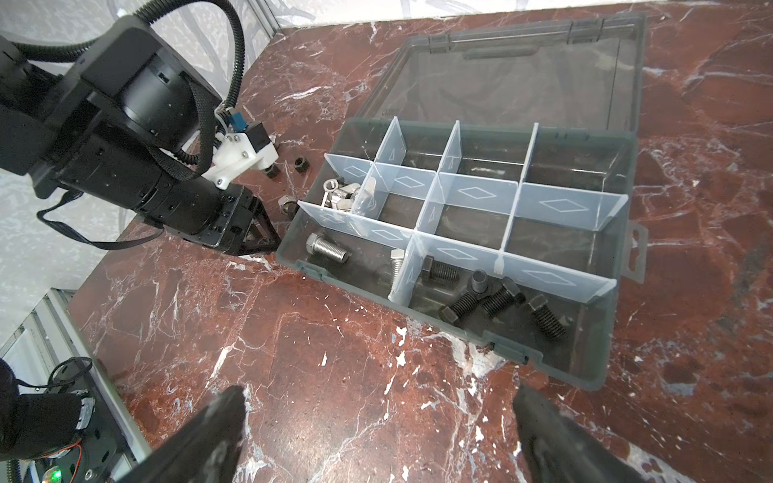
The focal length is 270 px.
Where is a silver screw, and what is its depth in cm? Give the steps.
Pixel: (318, 245)
Opposite edges: (306, 241), (349, 256)
Apparent span = √((349 - 306)² + (256 - 241)²) = 46 px
Real span ≈ 5.6 cm
Distance from the camera = focal length × real span / apparent span = 270 × 5.6 / 46 = 32.9 cm
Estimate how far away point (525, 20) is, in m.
0.391
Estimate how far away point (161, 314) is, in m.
0.398
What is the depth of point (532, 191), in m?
0.234
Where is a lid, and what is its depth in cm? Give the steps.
Pixel: (557, 74)
Opposite edges: (393, 61), (640, 72)
Apparent span = √((640 - 393)² + (72 - 61)²) = 247 px
Real span ≈ 31.6 cm
Distance from the camera = focal length × real span / apparent span = 270 × 31.6 / 247 = 34.5 cm
